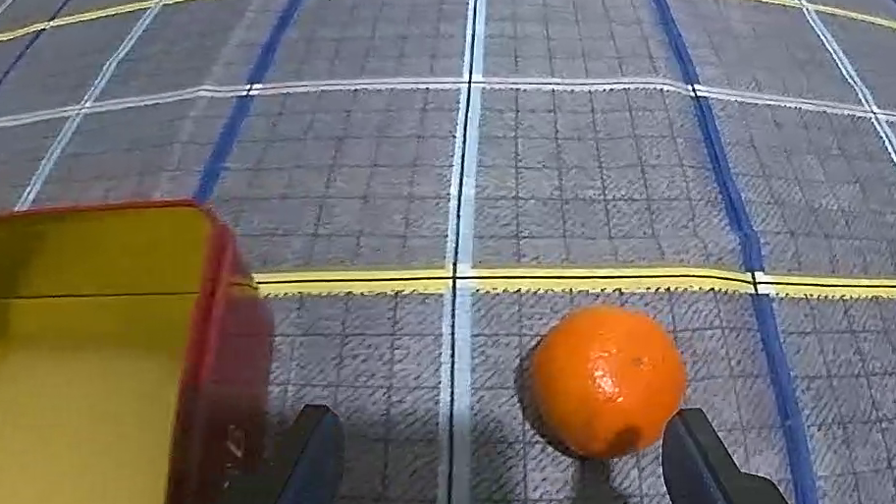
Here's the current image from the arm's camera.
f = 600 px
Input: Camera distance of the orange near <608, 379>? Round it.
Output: 14 centimeters
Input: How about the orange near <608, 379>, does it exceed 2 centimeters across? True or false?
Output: true
